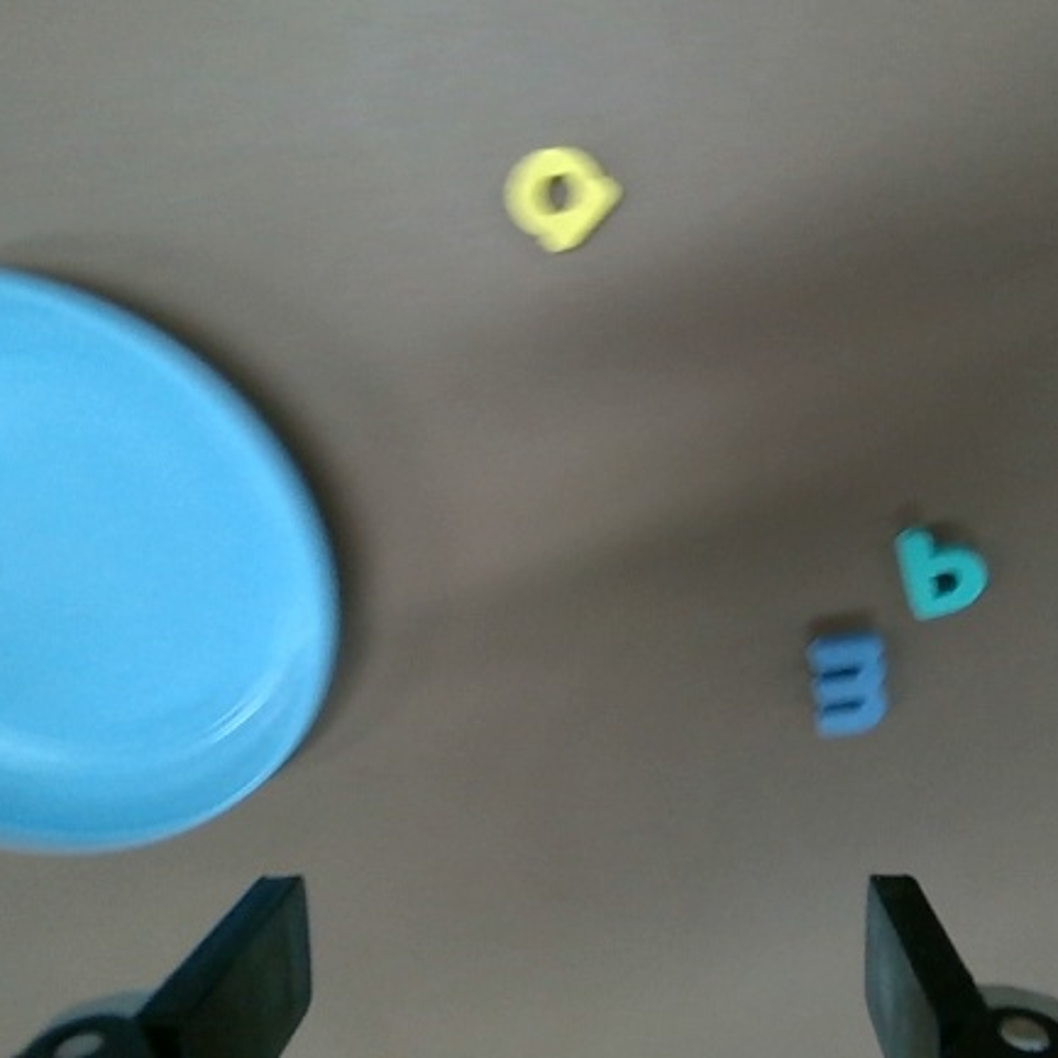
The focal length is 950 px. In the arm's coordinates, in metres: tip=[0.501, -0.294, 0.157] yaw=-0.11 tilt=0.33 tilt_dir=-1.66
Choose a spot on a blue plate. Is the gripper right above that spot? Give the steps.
Blue plate: at (101, 599)
Where the gripper would land: (612, 524)
Offset right in the image ≈ -0.172 m
Offset up in the image ≈ -0.020 m
Image right, in the arm's axes = (cos(yaw), sin(yaw)) = (cos(-0.11), sin(-0.11)) = (0.994, -0.110)
Image up, in the arm's axes = (-sin(yaw), cos(yaw)) = (0.110, 0.994)
Move = offset right × image right + offset up × image up = -0.172 × (0.994, -0.110) + (-0.020) × (0.110, 0.994) = (-0.173, -0.001) m
Target = tip + move = (0.501, -0.294) + (-0.173, -0.001) = (0.328, -0.295) m
Distance to move = √((-0.173)² + (-0.001)²) = 0.173 m
Lined up (within 0.02 m)? 0.173 ≥ 0.02, so no
